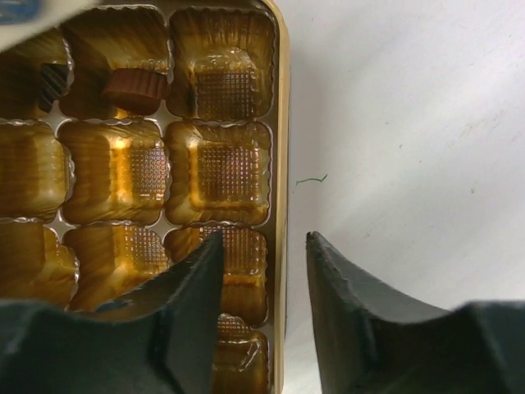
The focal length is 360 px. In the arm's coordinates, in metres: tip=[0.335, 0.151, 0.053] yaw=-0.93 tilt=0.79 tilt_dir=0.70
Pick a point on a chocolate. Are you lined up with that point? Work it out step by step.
Chocolate: at (135, 89)
Where the gripper would land if lowered vertically: (264, 238)
Error right in the image ~ -0.059 m
Error up in the image ~ 0.064 m
Image right, in the arm's axes = (cos(yaw), sin(yaw)) = (cos(-0.93), sin(-0.93)) = (0.598, -0.802)
Image up, in the arm's axes = (-sin(yaw), cos(yaw)) = (0.802, 0.598)
Move = error right * image right + error up * image up = -0.059 * (0.598, -0.802) + 0.064 * (0.802, 0.598) = (0.016, 0.086) m
New position = tip + move = (0.335, 0.151) + (0.016, 0.086) = (0.351, 0.237) m
Length of the move = sqrt(0.016**2 + 0.086**2) = 0.087 m
Lined up (within 0.02 m)? 0.087 >= 0.02, so no
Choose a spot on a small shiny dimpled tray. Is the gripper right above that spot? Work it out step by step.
Small shiny dimpled tray: at (104, 135)
Where the gripper would land if lowered vertically: (264, 238)
Error right in the image ~ -0.078 m
Error up in the image ~ 0.044 m
Image right, in the arm's axes = (cos(yaw), sin(yaw)) = (cos(-0.93), sin(-0.93)) = (0.598, -0.802)
Image up, in the arm's axes = (-sin(yaw), cos(yaw)) = (0.802, 0.598)
Move = error right * image right + error up * image up = -0.078 * (0.598, -0.802) + 0.044 * (0.802, 0.598) = (-0.011, 0.089) m
New position = tip + move = (0.335, 0.151) + (-0.011, 0.089) = (0.324, 0.240) m
Length of the move = sqrt((-0.011)**2 + 0.089**2) = 0.090 m
Lined up (within 0.02 m)? 0.090 >= 0.02, so no
